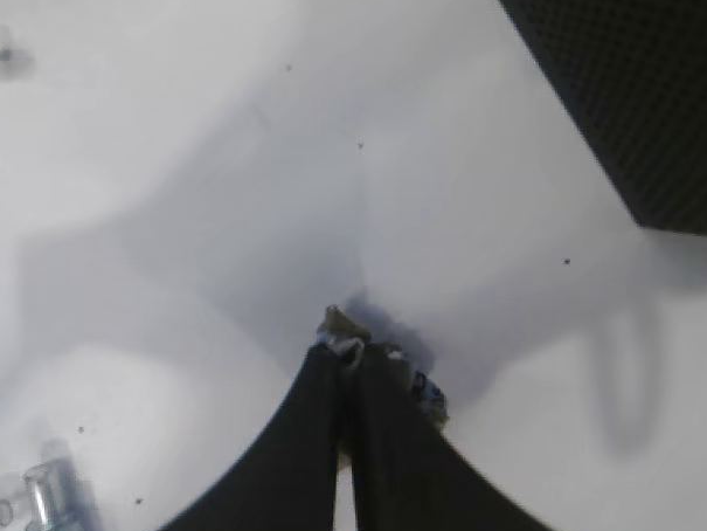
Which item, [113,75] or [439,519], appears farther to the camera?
[113,75]

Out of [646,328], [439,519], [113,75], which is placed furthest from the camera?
[646,328]

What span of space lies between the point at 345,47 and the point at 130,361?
0.253 ft

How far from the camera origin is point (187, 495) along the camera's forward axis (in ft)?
0.408

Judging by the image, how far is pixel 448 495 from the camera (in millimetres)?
70

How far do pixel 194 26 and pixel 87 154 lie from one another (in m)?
0.032

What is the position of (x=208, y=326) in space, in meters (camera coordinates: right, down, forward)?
(-0.030, 0.013, 0.119)

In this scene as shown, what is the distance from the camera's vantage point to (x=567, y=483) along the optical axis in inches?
5.31

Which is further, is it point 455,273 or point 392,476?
point 455,273

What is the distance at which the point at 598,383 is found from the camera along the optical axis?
0.132m

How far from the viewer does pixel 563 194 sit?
0.407ft

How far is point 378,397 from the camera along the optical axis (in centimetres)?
9.5

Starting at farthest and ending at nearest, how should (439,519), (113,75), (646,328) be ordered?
1. (646,328)
2. (113,75)
3. (439,519)

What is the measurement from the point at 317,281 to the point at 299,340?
0.013m

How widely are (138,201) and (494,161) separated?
2.89 inches

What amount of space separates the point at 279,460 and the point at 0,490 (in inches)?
3.00

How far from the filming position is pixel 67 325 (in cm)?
11.5

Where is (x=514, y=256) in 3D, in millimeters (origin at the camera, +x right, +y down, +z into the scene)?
(35, -2, 125)

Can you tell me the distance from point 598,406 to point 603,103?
6.7cm

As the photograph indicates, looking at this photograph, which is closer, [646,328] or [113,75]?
[113,75]

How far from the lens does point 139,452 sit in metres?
0.121

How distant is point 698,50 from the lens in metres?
0.088

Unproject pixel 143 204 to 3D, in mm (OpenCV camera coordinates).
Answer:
(-42, -12, 113)
